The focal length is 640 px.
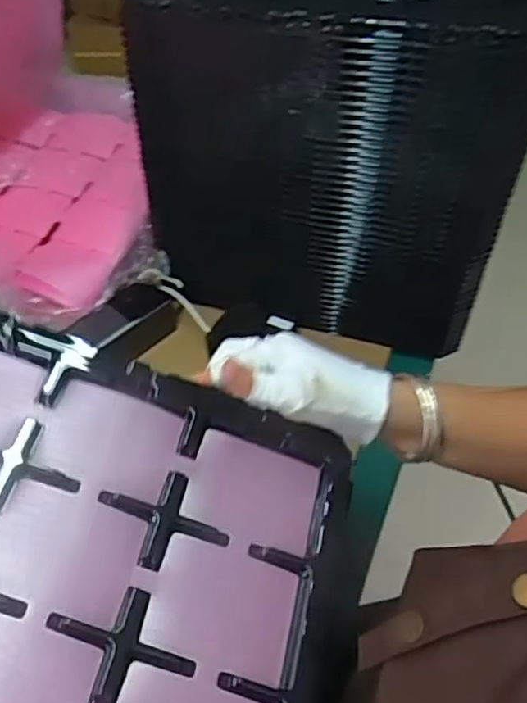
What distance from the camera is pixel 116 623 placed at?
372 mm

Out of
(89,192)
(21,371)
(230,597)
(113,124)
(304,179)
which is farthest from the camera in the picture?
(113,124)

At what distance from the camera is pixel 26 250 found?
2.438ft

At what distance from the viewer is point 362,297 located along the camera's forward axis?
2.306 feet

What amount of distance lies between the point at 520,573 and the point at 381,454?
0.642 feet

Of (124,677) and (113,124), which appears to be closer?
(124,677)

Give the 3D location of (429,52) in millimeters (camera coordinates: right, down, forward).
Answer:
(118, -214, 483)

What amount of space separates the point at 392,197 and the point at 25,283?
0.391 metres

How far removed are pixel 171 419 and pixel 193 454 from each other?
0.030m

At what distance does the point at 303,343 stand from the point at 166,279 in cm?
31.4

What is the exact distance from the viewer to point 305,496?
0.463 meters

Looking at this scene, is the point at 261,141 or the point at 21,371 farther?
the point at 261,141

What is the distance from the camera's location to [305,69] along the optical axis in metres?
0.568

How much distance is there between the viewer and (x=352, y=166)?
608 millimetres

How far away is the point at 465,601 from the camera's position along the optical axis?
34.3 cm

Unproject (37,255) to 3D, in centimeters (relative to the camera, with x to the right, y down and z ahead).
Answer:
(-26.4, -11.2, 73.4)

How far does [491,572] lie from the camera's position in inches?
13.32

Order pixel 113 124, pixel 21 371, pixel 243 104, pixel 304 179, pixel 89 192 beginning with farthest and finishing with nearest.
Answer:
pixel 113 124
pixel 89 192
pixel 304 179
pixel 243 104
pixel 21 371

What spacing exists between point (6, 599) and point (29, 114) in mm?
880

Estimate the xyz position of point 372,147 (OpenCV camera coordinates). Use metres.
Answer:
(0.094, -0.178, 0.579)

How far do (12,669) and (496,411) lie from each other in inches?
14.07

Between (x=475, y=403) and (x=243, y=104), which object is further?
(x=243, y=104)

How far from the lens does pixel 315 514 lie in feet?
1.509
